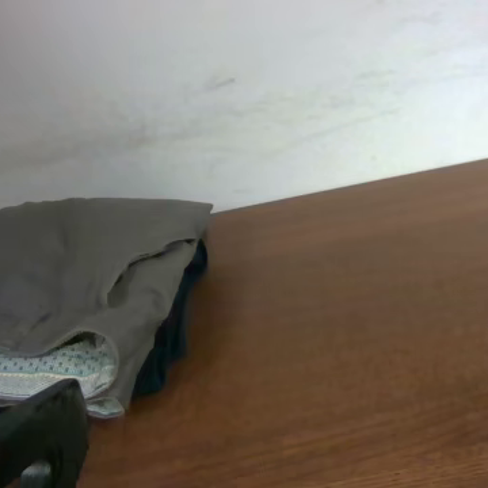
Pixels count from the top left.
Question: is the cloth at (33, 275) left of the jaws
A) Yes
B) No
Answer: A) Yes

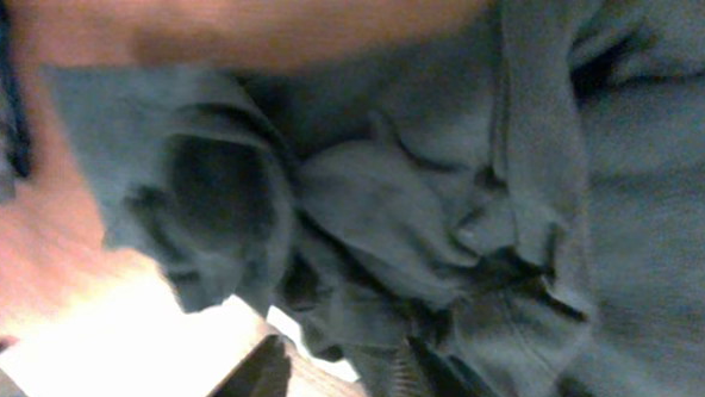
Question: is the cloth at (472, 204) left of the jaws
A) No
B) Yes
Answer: A) No

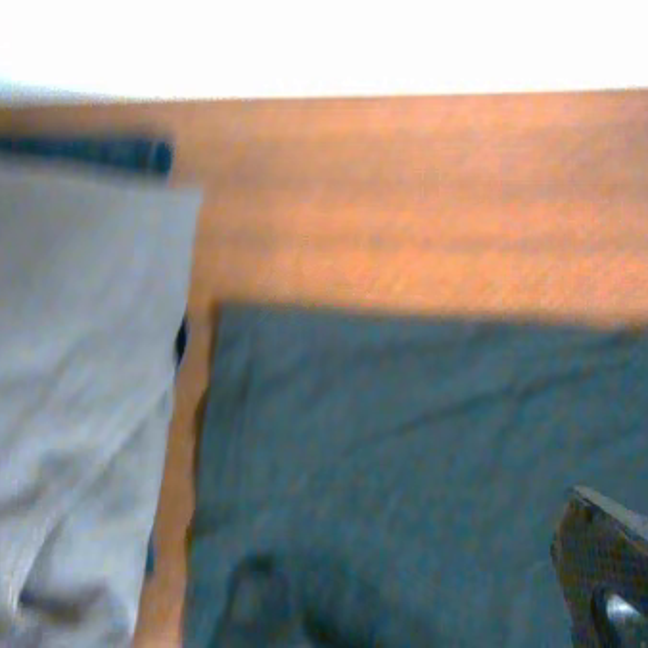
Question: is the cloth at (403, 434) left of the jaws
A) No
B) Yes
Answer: A) No

